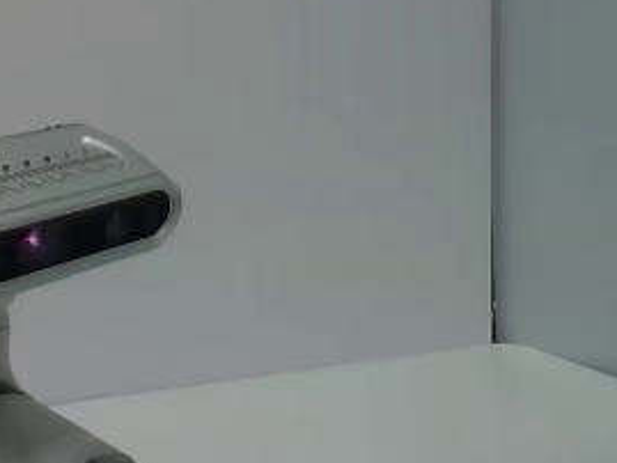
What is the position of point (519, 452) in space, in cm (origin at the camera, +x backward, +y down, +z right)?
(-75.8, 12.2, 11.6)

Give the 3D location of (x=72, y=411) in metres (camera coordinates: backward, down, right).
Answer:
(-0.870, 0.110, -0.143)

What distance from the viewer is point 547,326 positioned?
3.173ft

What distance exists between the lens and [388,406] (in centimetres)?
86.4

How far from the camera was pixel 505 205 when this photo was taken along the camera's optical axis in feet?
3.258

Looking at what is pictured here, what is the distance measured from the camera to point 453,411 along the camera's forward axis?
33.30 inches

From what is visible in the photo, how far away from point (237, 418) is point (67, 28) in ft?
0.840

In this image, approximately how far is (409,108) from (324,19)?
0.293 feet

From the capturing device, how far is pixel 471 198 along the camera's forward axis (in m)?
0.990

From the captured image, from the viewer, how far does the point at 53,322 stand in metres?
0.879

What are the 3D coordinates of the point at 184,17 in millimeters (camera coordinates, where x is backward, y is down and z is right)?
(-882, -135, -77)

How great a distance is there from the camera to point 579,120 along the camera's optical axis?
0.908 meters

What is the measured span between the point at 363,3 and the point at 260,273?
0.637 feet

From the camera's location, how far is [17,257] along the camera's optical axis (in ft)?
1.285

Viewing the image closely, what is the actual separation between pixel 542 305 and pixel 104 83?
0.338 m

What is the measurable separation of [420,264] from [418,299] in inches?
0.98

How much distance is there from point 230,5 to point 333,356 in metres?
0.250

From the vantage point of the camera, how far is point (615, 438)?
77.9 centimetres
